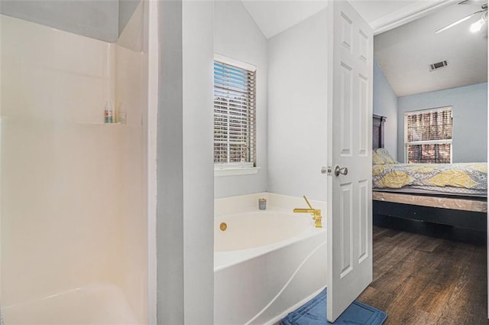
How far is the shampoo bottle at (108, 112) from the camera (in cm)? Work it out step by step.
Endpoints: (108, 101), (108, 123)
Physical span ~ 12.9 cm
Apparent span = 123 - 101 = 22 px
Focal length ~ 250 px
Distance = focal length * physical span / apparent span = 250 * 12.9 / 22 = 146.6 cm
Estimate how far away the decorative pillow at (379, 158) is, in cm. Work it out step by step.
Endpoints: (373, 150), (373, 164)
Physical span ~ 24.3 cm
Apparent span = 164 - 150 = 14 px
Distance = focal length * physical span / apparent span = 250 * 24.3 / 14 = 433.9 cm
